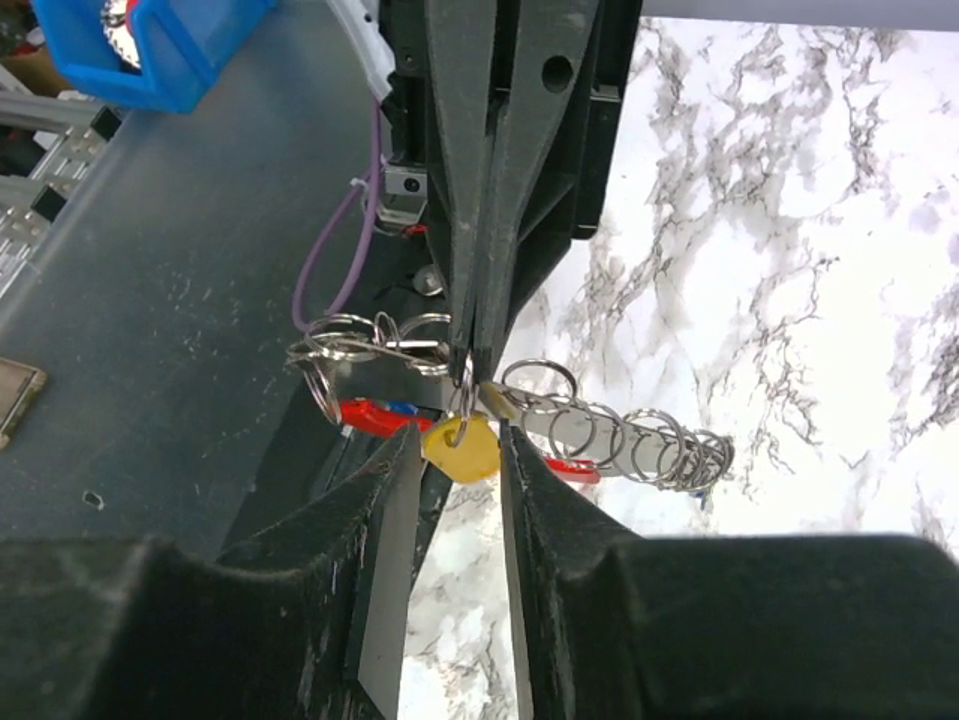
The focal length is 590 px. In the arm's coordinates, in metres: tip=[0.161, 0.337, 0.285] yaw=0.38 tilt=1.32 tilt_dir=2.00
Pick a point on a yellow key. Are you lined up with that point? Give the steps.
Yellow key: pixel (468, 464)
Where the gripper would land if it went straight down: (476, 464)
Offset right in the picture ≈ -0.003 m
Offset up in the picture ≈ 0.001 m
Picture right, in the arm's axes = (cos(yaw), sin(yaw)) = (cos(0.38), sin(0.38)) = (0.929, 0.371)
Picture up, in the arm's axes = (-sin(yaw), cos(yaw)) = (-0.371, 0.929)
Move = offset right × picture right + offset up × picture up = -0.003 × (0.929, 0.371) + 0.001 × (-0.371, 0.929) = (-0.003, 0.000) m
Target = tip + move = (0.161, 0.337) + (-0.003, 0.000) = (0.158, 0.337) m
Length of the move = √((-0.003)² + 0.000²) = 0.003 m
Lined up (within 0.02 m)? 0.003 < 0.02, so yes
